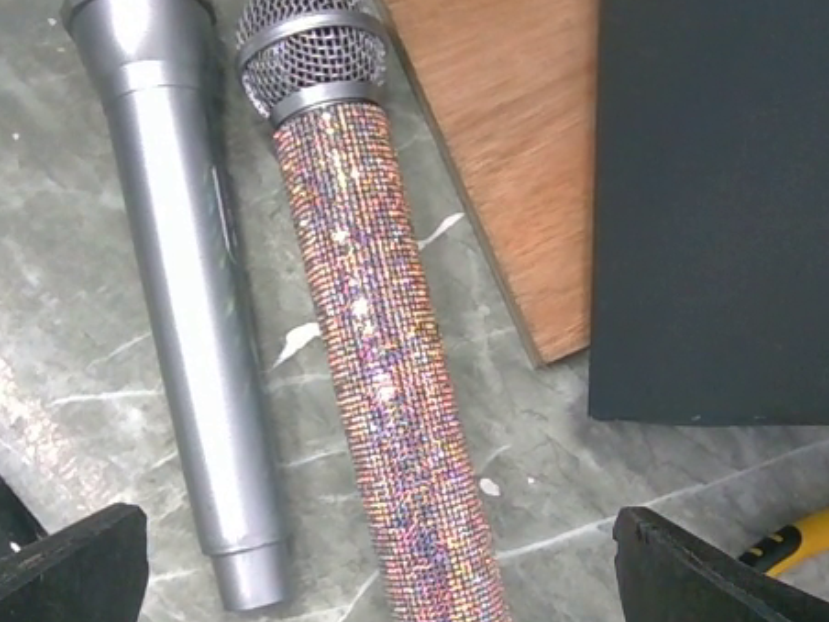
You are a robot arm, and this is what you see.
- A sideways reach starts at the glitter-covered microphone @ (x=376, y=353) and ends at the silver microphone @ (x=186, y=298). Which image direction is that, left or right?
- Left
- Splitting the image down the middle, would the right piece hold more or less of the silver microphone @ (x=186, y=298) than the left piece?
- Less
